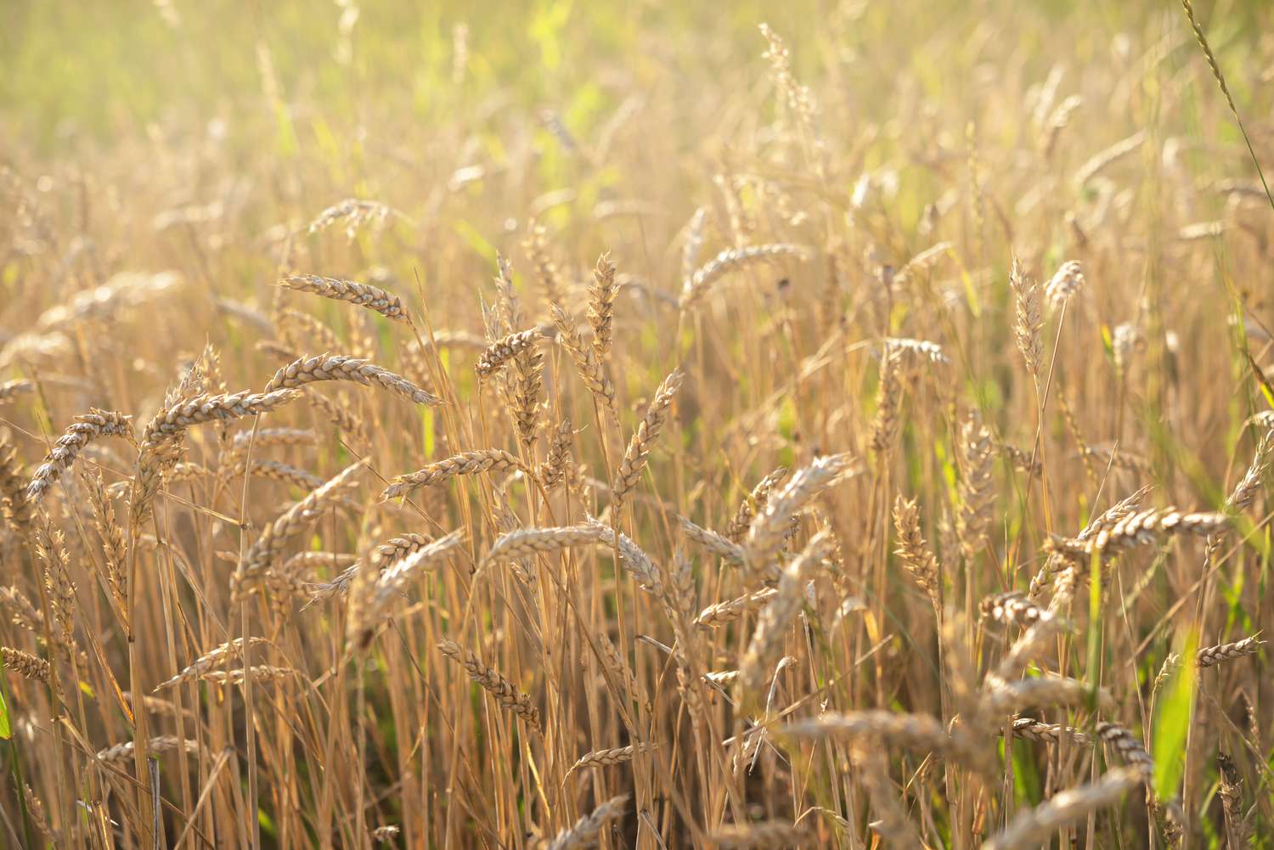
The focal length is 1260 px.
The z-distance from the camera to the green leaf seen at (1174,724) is 58.7 cm.
